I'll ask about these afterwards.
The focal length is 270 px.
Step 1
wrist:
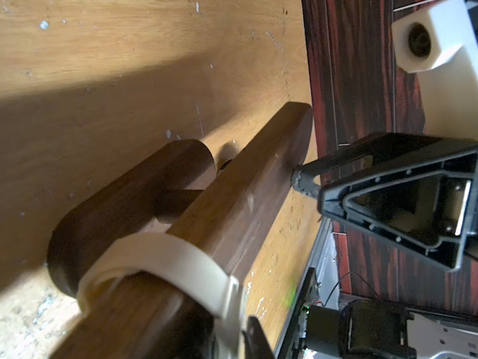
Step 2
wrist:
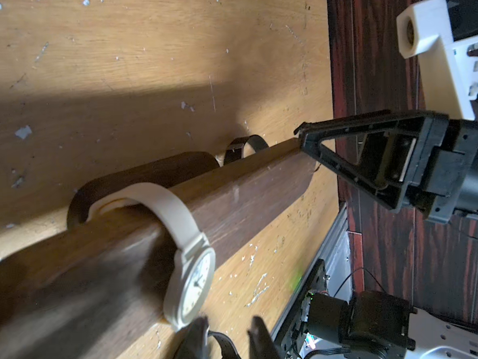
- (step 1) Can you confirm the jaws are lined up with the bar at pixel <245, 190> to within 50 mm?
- Yes
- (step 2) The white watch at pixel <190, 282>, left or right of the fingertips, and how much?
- 13 mm left
